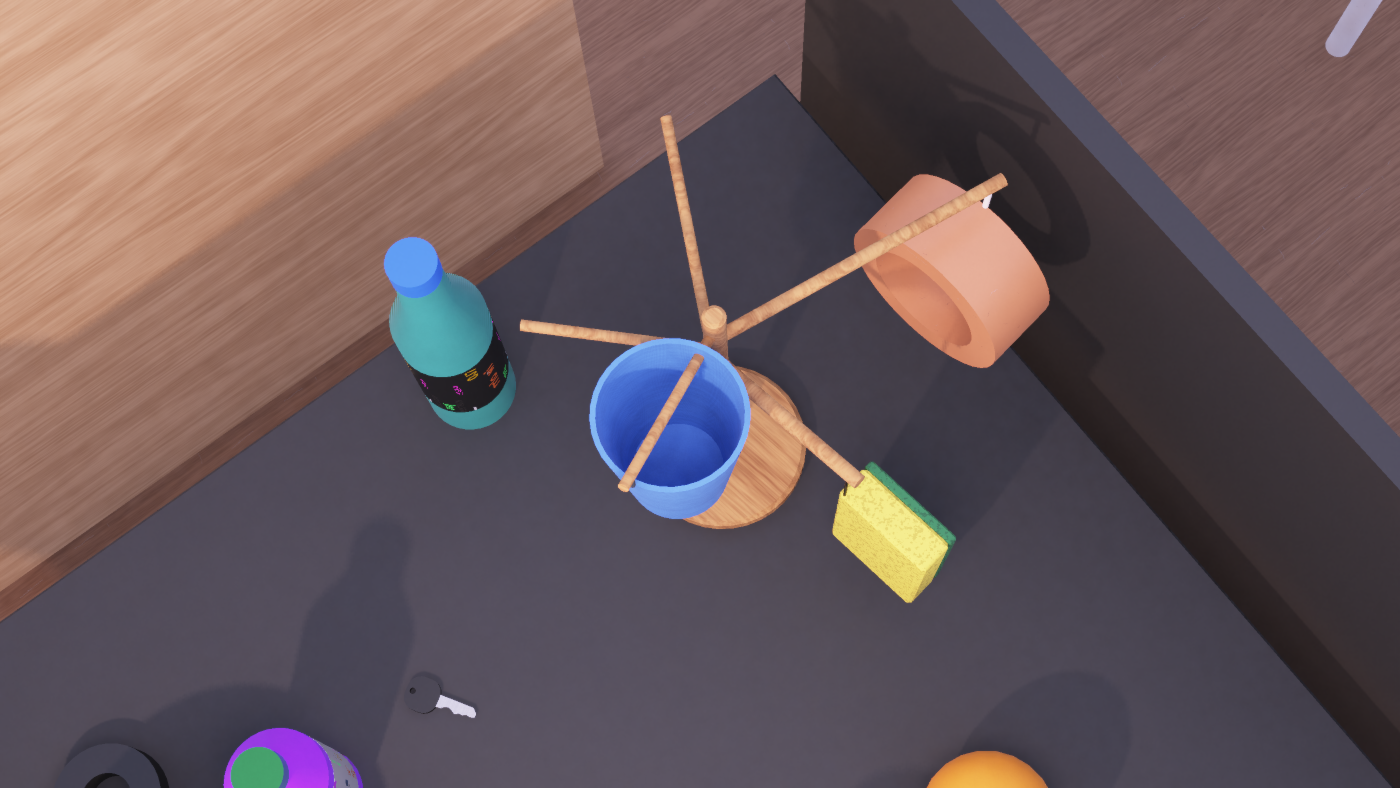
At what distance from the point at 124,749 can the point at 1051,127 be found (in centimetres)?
68.8

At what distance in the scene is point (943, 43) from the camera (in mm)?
1112

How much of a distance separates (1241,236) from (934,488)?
96.1cm

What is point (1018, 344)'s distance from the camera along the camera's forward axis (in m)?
1.338

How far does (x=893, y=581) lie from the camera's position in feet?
3.712

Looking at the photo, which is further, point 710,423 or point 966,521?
point 966,521

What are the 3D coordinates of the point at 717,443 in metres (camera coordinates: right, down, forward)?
(0.010, 0.029, 1.070)

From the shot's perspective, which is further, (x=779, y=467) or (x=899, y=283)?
(x=779, y=467)

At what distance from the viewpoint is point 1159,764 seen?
1157 mm

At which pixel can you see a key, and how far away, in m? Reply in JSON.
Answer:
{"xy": [432, 698], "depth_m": 1.179}

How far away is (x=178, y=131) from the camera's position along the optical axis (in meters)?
1.477

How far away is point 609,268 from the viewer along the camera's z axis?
1.268m

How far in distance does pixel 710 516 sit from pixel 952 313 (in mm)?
210

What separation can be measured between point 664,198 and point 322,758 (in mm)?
452

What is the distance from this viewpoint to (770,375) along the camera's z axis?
1.241 m

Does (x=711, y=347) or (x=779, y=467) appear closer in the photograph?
(x=711, y=347)

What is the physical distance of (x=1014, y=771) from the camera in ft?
3.587

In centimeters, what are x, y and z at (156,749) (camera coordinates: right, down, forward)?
(-34.9, 22.8, 117.8)
